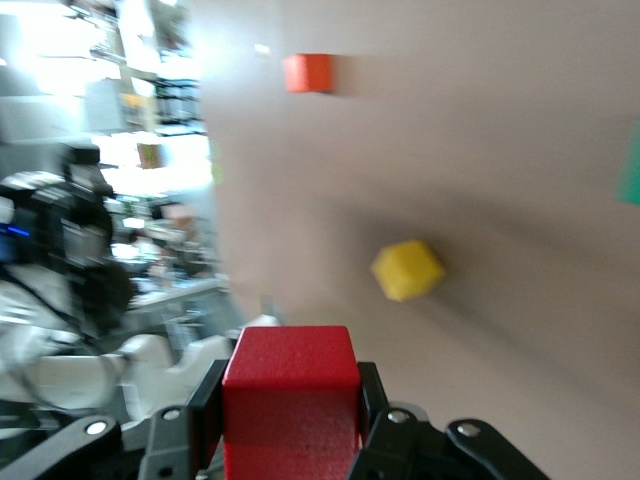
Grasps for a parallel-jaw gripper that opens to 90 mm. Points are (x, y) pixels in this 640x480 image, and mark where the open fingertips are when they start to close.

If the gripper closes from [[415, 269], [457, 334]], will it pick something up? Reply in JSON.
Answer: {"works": false, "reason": "finger_hits_object"}

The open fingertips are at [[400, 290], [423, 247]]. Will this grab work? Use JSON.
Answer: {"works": true}

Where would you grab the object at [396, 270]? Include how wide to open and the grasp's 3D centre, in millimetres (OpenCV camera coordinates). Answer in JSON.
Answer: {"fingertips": [[389, 244], [434, 295]], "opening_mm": 89, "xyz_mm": [105, 33, 464]}

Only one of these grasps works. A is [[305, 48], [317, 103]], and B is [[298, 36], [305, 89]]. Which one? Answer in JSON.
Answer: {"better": "A", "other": "finger_hits_object"}

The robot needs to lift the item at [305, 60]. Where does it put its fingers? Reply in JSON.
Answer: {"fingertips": [[310, 48], [312, 99]]}

